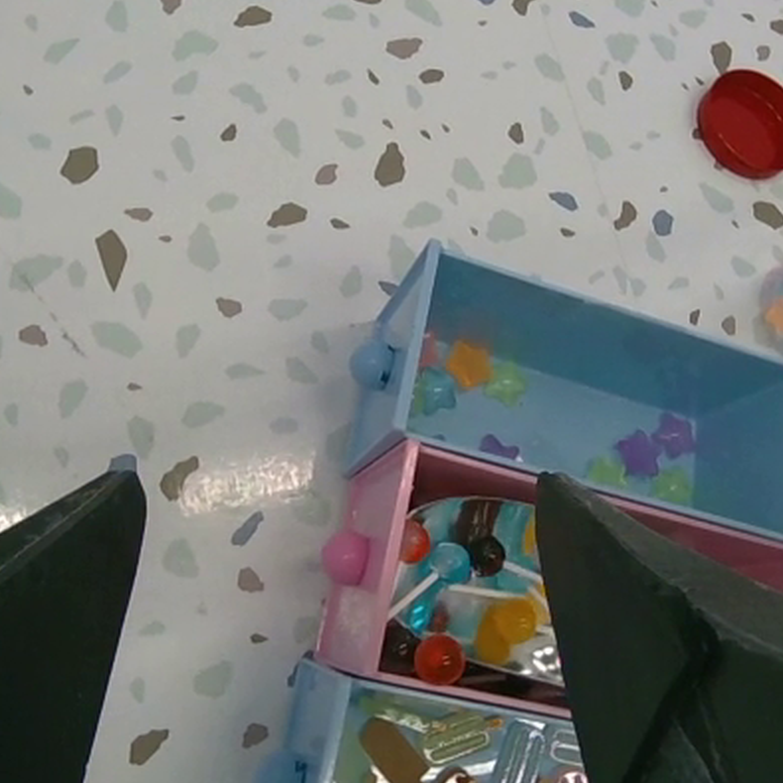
In the approach direction, what's the distance between the fingertips and the round red lid? Roughly is fine. Write numbers in words.
=> Thirty-one centimetres
In the approach direction, what's the distance between the fingertips and the blue plastic box @ (601, 369)? Roughly is fine. Write numbers in words.
=> Fourteen centimetres
The blue plastic box @ (601, 369): left or right of the hand?
=> Right
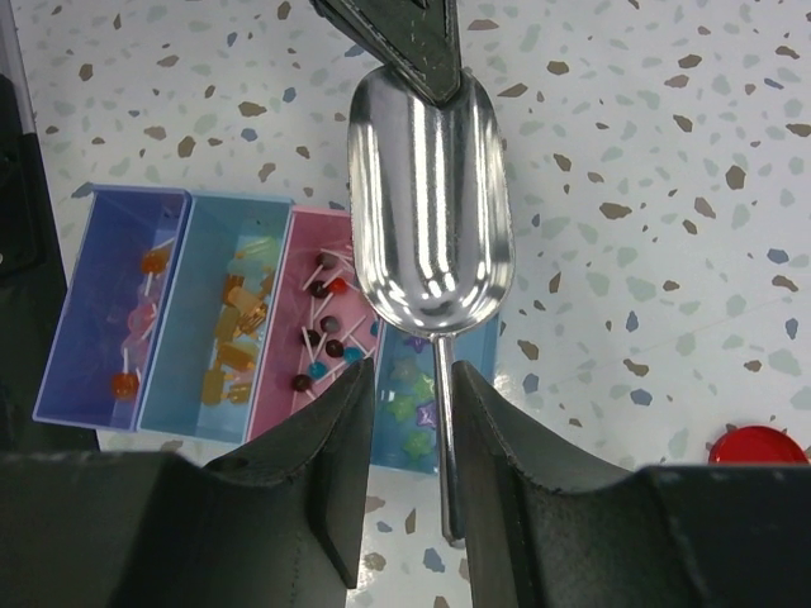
In the approach direction, what's the distance between the fingertips and the shiny metal scoop? Roughly is fine. Write numbers in words.
=> Four centimetres
In the approach direction, what's the distance between the fingertips and the round red lid? Roughly is fine. Write numbers in words.
=> Seven centimetres
The round red lid: left or right of the hand?
=> Right
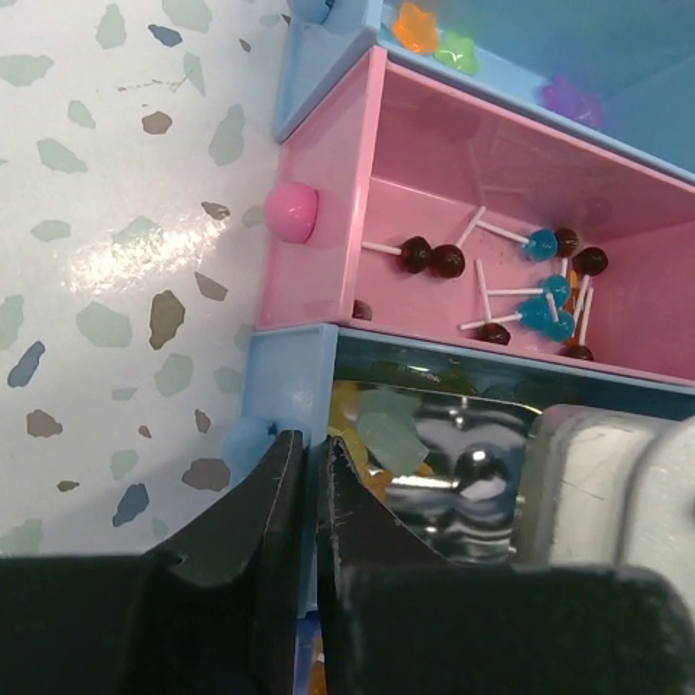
In the approach direction, what's the distance between the fingertips and the four-compartment tray @ (663, 65)? Roughly is fine. Write numbers in words.
=> Eighteen centimetres
The four-compartment tray @ (663, 65): left or right of the hand?
=> Right
